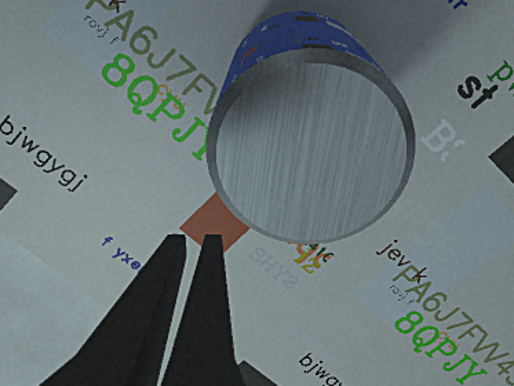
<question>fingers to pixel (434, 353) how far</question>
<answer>About 27.3cm</answer>
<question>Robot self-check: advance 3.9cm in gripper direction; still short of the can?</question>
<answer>Yes</answer>
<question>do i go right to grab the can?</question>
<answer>Yes</answer>
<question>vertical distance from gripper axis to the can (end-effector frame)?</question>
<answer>1.1cm up</answer>
